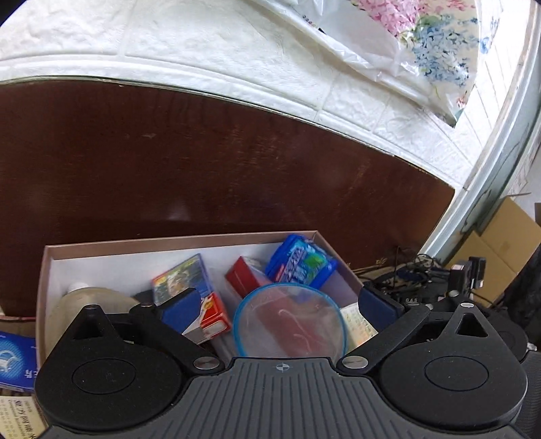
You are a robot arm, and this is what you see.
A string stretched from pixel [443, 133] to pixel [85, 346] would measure 56.5 centimeters.
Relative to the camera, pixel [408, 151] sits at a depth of 37.5 centimeters.
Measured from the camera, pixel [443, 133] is 40.0 centimeters away.
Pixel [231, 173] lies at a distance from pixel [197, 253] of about 8.5 centimeters.
